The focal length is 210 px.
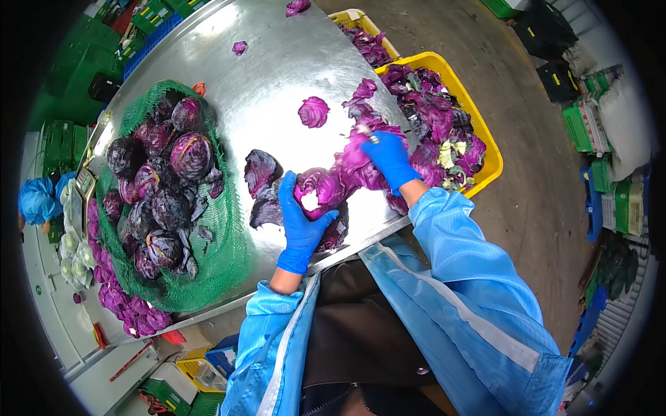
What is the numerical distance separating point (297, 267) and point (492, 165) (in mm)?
851

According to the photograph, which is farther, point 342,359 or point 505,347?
point 342,359

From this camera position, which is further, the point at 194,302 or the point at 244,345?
the point at 194,302

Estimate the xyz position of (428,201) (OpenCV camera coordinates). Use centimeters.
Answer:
(14.4, -1.0, 32.8)

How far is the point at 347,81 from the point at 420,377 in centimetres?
59.2

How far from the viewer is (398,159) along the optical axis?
37.6 centimetres

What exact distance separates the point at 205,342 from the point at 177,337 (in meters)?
0.35

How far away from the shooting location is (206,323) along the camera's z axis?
1.38 m

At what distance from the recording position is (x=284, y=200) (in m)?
0.38

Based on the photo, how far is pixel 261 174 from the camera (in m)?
0.50

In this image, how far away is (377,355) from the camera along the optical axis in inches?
6.67

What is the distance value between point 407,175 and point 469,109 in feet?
2.10

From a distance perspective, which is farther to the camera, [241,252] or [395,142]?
[241,252]

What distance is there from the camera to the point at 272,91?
490 millimetres

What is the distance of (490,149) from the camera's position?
700 mm

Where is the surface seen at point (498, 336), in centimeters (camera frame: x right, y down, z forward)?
(14.2, 11.7, 12.5)

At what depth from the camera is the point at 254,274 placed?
52.8cm

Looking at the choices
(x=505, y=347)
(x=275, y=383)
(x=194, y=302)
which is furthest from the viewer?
(x=194, y=302)

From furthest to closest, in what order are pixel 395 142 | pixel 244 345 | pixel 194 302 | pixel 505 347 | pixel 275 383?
pixel 194 302 → pixel 395 142 → pixel 244 345 → pixel 275 383 → pixel 505 347

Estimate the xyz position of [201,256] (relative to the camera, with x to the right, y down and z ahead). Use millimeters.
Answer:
(-406, 145, 513)

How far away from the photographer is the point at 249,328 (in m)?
0.30

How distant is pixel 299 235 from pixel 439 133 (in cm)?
58.9

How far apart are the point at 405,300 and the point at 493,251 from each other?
0.517 ft
